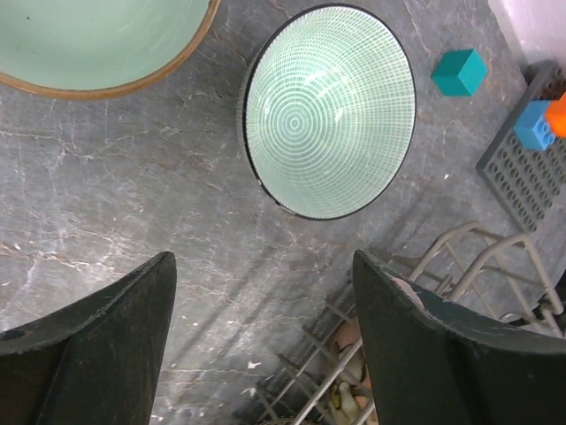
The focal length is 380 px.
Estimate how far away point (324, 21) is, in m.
0.191
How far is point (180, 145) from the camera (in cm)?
22.9
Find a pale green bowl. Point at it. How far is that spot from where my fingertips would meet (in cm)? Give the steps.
Where the fingertips would meet: pixel (262, 261), depth ≈ 14.9 cm
Pale green bowl: pixel (328, 88), depth ≈ 22.7 cm
Forward = object depth - fingertip depth = 22.7 - 14.9 = 7.8 cm
Right of the fingertips ≈ 3.8 cm
Down from the fingertips ≈ -9.3 cm
Total distance = √(forward² + right² + down²) = √(7.8² + 3.8² + (-9.3)²) = 12.7 cm
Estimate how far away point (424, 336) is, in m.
0.080
